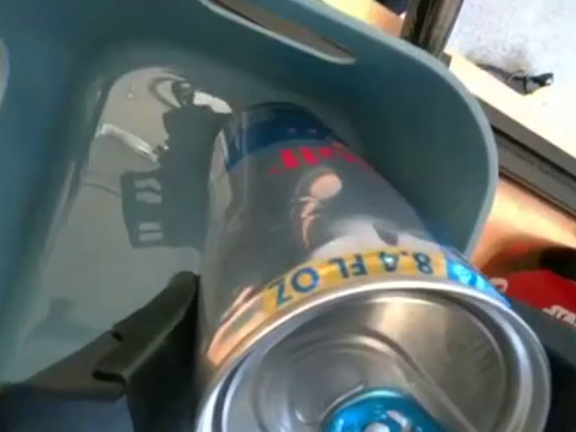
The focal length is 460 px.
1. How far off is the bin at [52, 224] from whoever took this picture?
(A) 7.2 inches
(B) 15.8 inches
A
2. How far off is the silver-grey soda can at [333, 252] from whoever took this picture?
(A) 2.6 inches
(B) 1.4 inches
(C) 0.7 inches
A
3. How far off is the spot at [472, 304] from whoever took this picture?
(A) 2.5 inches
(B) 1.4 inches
A
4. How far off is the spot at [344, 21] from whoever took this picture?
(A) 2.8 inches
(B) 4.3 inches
B
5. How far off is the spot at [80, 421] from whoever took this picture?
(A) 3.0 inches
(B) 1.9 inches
B
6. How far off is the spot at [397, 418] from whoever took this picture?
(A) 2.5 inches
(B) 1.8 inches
A
